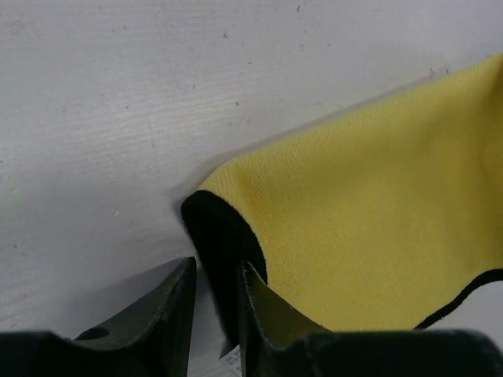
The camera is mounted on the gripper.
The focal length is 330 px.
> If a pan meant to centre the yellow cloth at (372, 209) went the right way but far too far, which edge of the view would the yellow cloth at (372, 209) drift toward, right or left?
left
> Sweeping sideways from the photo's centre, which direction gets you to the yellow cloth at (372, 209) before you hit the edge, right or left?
right
